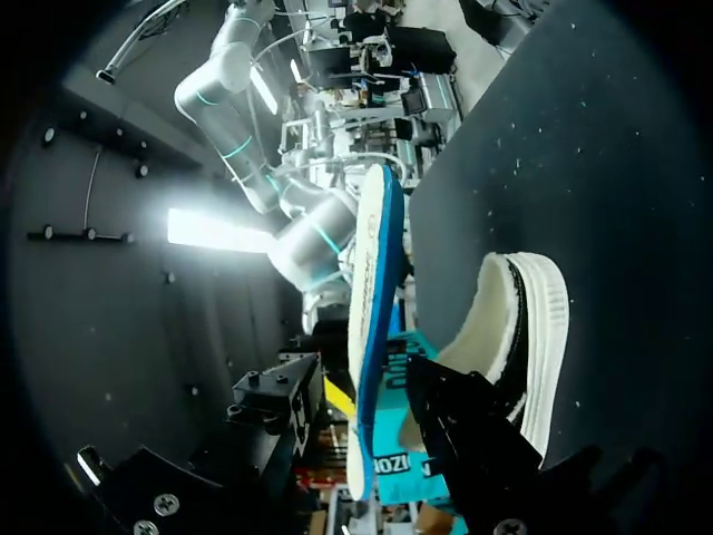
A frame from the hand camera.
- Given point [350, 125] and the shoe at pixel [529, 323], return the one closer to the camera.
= shoe at pixel [529, 323]
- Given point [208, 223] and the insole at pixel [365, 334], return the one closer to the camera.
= insole at pixel [365, 334]
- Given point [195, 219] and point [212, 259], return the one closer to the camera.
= point [195, 219]
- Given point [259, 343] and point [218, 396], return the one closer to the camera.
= point [218, 396]
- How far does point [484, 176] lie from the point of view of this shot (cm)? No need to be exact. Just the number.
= 23
